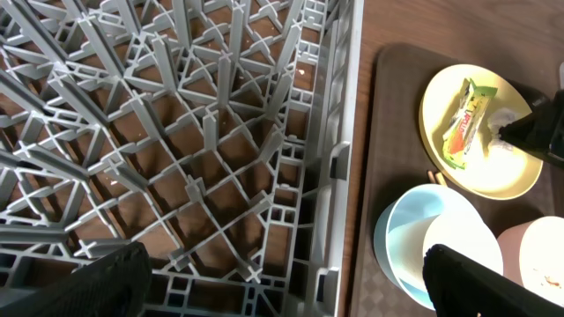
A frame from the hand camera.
The yellow plate at 500,175 stays where it is. Does the dish rack at 179,99 need to move up or down in the image to get there? Answer: Down
to avoid bumping into the light blue bowl at 429,198, should the gripper go left or right? Answer: Left
Looking at the picture, would you say the dish rack at 179,99 is left or right of the light blue bowl at 429,198? Answer: Left
If the gripper wants to steer clear of the yellow plate at 500,175, which way should it move laterally? Answer: Left
Which way in the image, up or down, should the robot move the light blue bowl at 429,198 to put it at the dish rack at 179,99? Answer: Up
